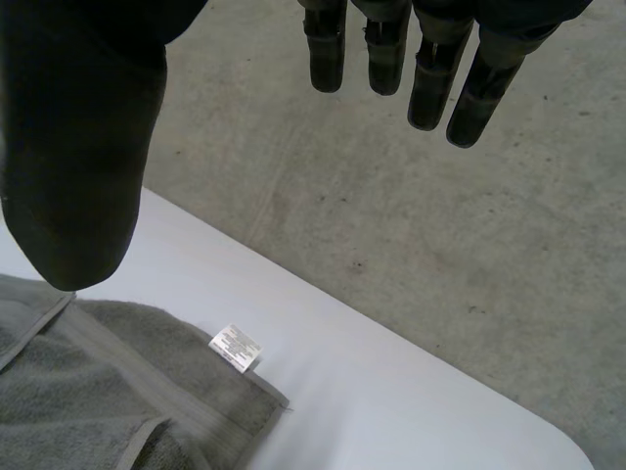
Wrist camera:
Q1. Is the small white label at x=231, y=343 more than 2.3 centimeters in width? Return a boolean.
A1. True

